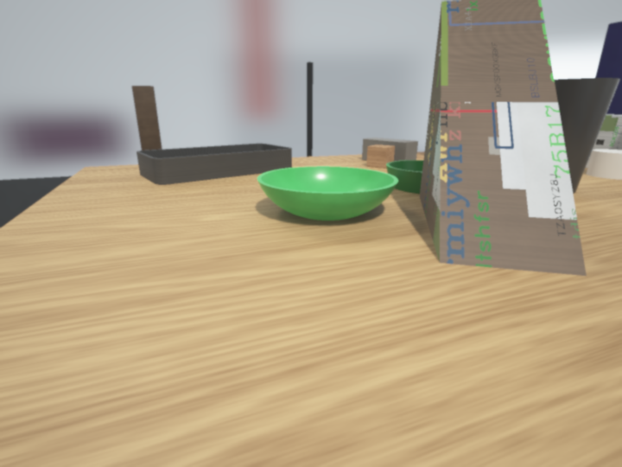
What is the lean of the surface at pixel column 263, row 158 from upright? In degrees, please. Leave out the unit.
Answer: 0
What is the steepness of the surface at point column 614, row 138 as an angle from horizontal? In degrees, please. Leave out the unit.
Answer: 90
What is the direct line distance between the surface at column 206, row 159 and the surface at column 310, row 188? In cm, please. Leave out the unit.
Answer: 14.7
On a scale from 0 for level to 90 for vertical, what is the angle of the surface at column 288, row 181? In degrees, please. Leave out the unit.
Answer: 54
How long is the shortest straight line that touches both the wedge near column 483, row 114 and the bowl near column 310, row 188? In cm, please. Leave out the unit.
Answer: 2.3
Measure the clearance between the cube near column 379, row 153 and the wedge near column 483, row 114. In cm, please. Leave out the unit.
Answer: 16.0
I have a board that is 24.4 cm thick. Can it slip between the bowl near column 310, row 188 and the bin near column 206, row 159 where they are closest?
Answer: no
